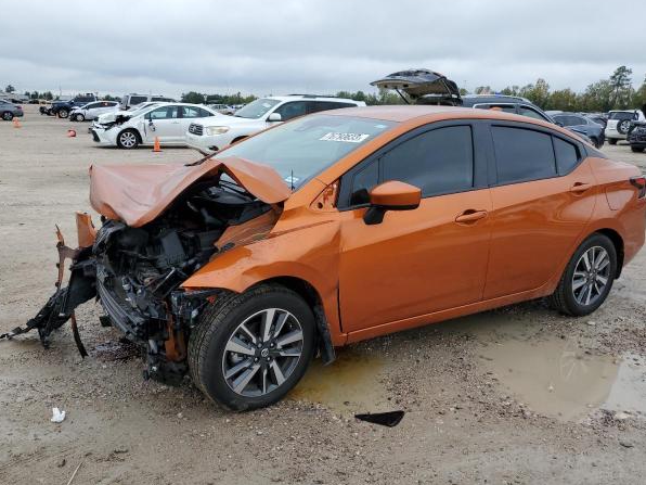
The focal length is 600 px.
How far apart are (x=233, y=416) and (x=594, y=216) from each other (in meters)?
3.24

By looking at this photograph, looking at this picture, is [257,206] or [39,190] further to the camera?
[39,190]

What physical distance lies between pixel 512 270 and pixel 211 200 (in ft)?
7.24

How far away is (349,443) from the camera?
325cm

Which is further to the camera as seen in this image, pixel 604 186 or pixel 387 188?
pixel 604 186

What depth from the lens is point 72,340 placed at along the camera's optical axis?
4345 millimetres

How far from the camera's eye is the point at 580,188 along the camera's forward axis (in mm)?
4736

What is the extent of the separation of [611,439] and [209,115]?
18448 mm

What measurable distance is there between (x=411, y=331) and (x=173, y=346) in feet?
6.75

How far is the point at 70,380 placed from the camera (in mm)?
3780

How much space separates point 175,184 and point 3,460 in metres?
1.72

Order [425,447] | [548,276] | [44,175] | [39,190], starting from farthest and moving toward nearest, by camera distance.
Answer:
[44,175]
[39,190]
[548,276]
[425,447]

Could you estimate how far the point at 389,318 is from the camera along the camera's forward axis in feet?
12.7

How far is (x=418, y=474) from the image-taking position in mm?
3005

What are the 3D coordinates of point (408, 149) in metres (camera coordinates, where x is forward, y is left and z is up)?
(3.91, -0.55, 0.60)

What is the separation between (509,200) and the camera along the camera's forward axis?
14.0 ft

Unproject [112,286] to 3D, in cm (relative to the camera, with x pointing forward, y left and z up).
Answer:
(386, 135, -28)

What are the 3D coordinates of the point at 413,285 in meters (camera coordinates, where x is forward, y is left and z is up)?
(3.87, -0.58, -0.28)

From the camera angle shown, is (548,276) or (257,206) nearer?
(257,206)

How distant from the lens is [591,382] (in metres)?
4.05

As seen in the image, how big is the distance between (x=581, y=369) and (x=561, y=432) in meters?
0.95

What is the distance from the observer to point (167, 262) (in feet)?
11.6

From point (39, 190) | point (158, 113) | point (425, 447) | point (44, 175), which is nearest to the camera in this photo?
point (425, 447)
